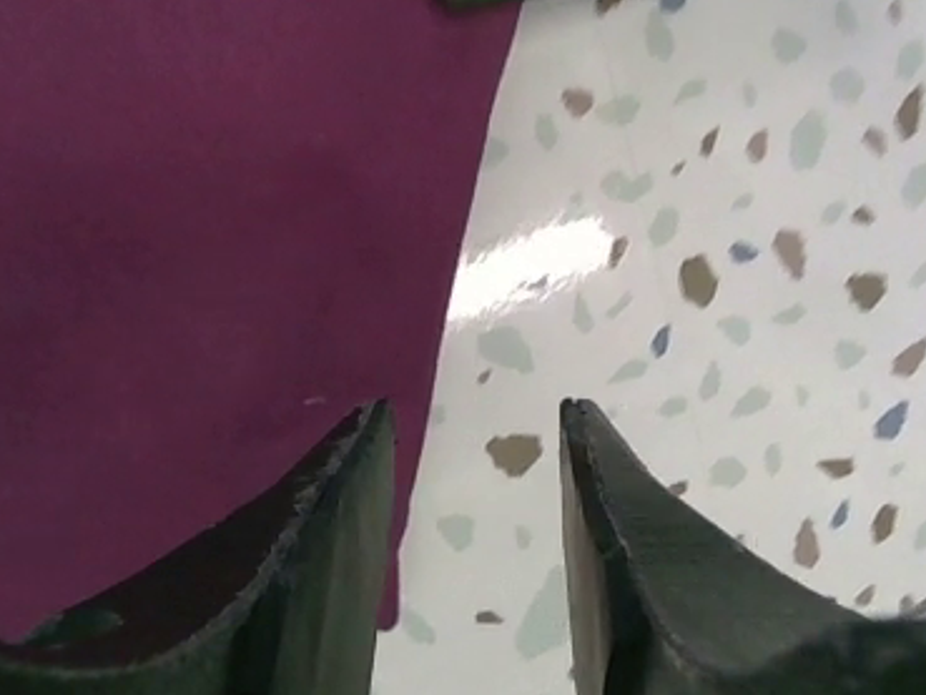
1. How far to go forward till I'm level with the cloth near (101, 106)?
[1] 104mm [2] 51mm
[1] 104mm
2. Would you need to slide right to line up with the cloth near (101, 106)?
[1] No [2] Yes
[1] No
